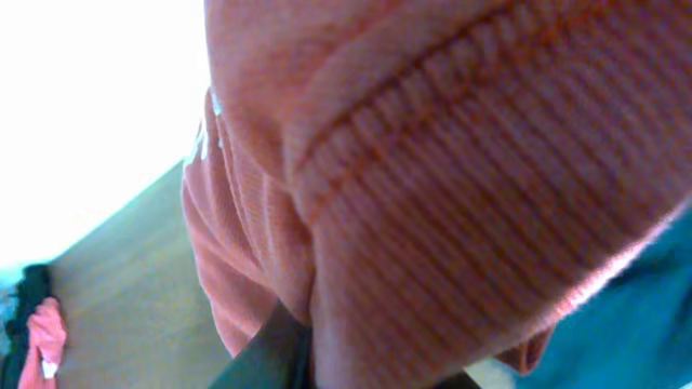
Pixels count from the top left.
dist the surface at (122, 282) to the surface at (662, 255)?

Around 0.709 m.

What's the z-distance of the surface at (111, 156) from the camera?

It's about 0.506 m away.

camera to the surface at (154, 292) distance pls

I'd say 0.553 m.

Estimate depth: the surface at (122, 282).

0.605 m.

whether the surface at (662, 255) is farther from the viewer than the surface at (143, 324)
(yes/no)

No.

